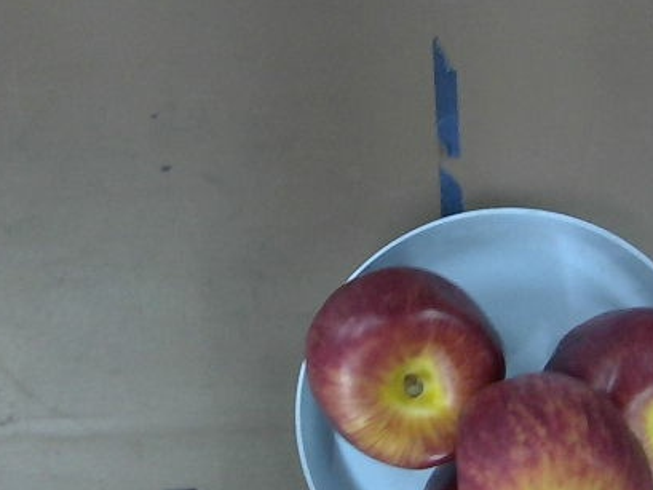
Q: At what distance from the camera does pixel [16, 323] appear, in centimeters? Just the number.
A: 35.2
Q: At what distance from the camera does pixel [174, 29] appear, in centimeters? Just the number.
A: 33.5
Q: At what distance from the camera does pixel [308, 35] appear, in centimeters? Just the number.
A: 33.0
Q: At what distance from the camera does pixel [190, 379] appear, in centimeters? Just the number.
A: 34.8
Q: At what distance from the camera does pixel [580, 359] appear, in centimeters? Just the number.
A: 27.6
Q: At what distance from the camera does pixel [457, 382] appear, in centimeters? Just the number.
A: 26.6
